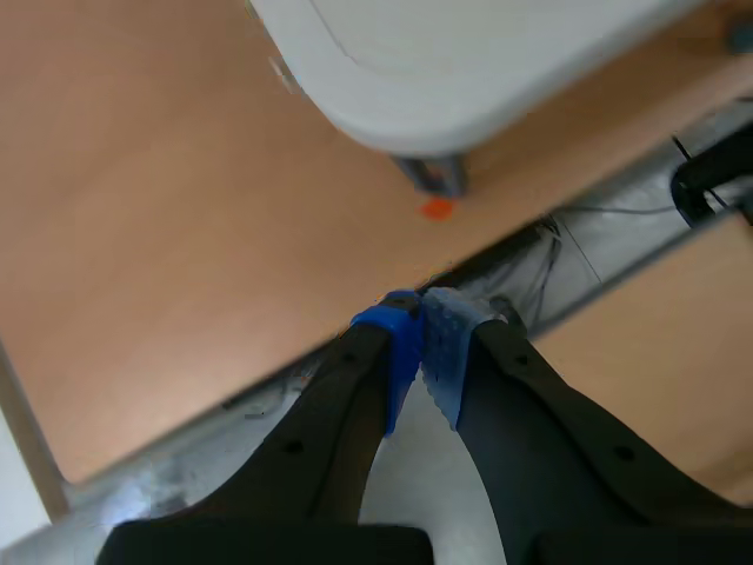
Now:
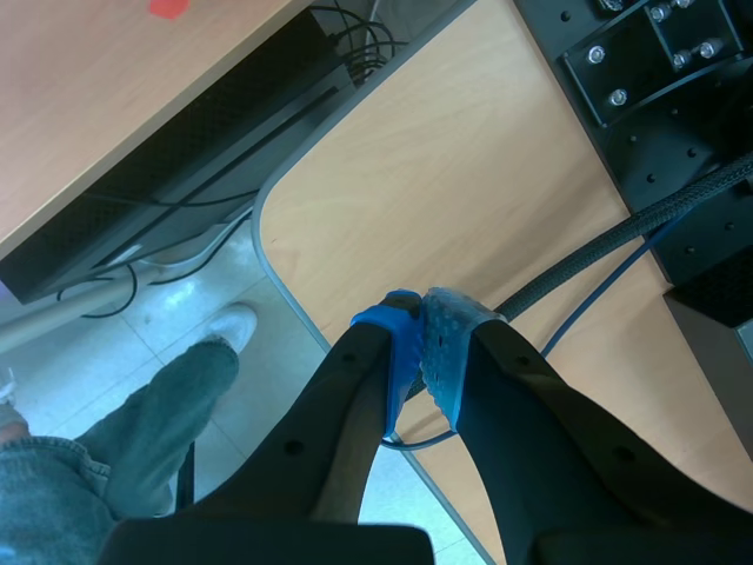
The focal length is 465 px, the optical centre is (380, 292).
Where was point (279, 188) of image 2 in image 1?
hidden
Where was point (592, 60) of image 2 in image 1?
out of view
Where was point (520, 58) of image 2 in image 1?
out of view
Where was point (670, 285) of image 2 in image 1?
out of view
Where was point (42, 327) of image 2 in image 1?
[216, 424]
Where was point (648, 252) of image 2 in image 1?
out of view
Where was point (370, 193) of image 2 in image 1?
[597, 379]
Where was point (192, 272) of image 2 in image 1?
hidden
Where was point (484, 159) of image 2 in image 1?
[714, 363]
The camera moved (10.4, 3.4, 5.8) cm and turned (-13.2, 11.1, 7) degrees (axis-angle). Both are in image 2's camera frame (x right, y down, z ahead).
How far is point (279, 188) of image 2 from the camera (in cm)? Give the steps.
In image 1: hidden, so can't triangulate
Depth ≈ 32.7 cm
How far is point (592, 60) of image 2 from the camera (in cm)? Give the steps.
In image 1: out of view, so can't triangulate
Depth ≈ 28.5 cm
